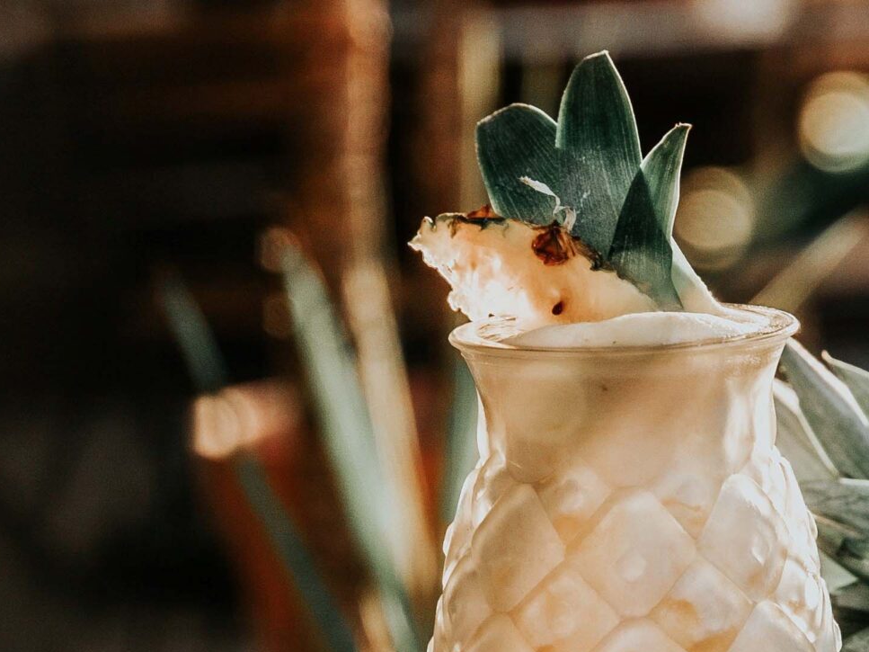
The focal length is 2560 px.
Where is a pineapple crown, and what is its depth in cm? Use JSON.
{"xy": [590, 178], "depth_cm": 49.4}
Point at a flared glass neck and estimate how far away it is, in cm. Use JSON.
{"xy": [627, 406], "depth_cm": 49.1}
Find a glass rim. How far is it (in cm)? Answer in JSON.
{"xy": [485, 346], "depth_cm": 48.7}
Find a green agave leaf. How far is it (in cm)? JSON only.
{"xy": [354, 451], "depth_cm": 107.5}
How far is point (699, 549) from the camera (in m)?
0.496
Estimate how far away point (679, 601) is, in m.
0.493
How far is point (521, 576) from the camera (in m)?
0.499
